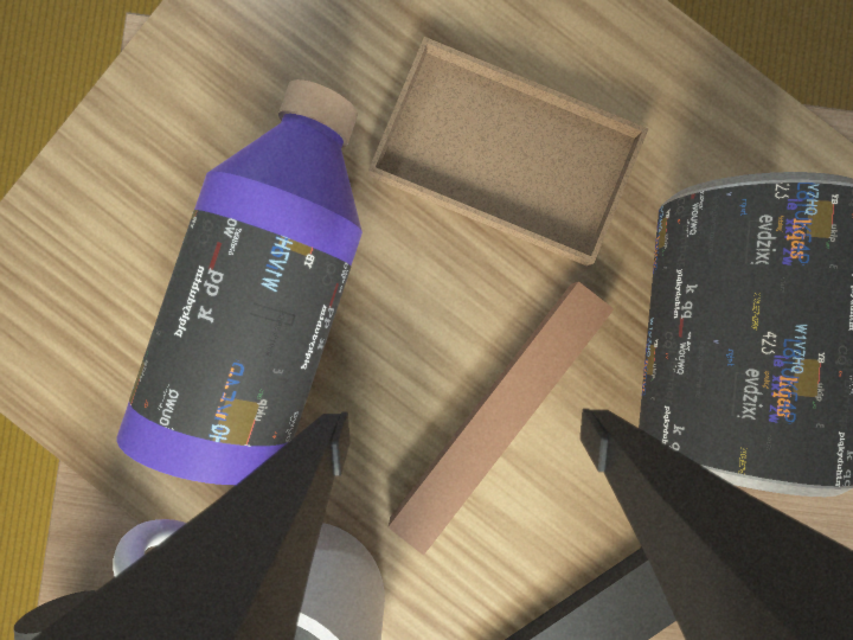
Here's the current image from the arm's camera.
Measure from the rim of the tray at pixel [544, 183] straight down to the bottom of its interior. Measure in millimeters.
8 mm.
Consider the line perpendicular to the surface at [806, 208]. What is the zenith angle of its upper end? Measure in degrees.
14 deg.
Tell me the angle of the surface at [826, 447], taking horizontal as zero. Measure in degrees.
7 deg.
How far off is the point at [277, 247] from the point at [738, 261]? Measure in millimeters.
162 mm.
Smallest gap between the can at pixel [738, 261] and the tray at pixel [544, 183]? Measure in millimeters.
18 mm.
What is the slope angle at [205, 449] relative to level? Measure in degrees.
20 deg.
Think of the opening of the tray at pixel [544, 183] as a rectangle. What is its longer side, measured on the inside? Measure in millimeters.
109 mm.
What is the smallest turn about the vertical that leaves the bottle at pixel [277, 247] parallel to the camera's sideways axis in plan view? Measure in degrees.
72 deg.
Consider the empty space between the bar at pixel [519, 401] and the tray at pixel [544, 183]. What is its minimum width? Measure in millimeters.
11 mm.
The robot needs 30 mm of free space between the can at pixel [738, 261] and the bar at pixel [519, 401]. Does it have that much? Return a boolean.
False
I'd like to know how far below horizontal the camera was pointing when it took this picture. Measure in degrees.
89 deg.
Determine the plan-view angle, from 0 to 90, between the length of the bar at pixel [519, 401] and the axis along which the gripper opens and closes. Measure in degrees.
51 deg.
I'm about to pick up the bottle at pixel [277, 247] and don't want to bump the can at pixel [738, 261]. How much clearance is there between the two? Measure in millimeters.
125 mm.
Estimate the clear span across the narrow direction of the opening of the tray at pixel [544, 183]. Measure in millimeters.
63 mm.
